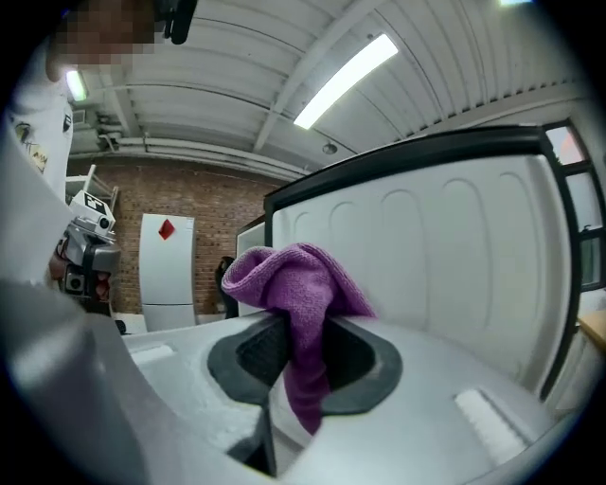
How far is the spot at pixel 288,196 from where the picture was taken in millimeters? 194
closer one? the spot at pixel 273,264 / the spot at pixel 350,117 spot at pixel 273,264
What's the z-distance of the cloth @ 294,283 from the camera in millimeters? 88
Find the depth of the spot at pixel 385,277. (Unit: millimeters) 120
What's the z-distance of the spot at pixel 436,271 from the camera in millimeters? 92
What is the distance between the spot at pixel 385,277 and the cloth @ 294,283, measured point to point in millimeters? 87
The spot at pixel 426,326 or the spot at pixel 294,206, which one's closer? spot at pixel 426,326
